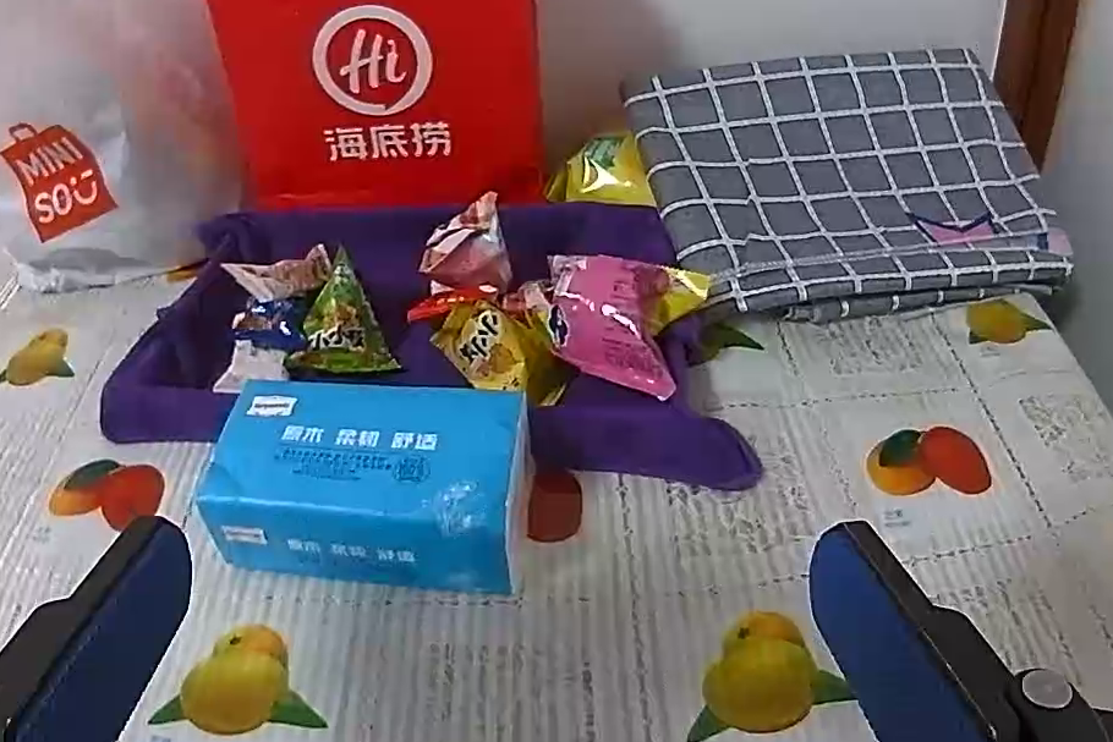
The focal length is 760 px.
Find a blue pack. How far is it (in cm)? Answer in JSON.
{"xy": [327, 481], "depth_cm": 33.4}
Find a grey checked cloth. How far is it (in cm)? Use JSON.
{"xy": [843, 182], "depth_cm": 53.2}
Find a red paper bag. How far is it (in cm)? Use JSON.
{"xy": [374, 11], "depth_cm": 47.2}
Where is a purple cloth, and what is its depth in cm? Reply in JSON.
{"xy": [157, 393], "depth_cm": 42.2}
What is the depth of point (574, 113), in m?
0.643
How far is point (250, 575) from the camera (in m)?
0.360
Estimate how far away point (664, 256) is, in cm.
49.7
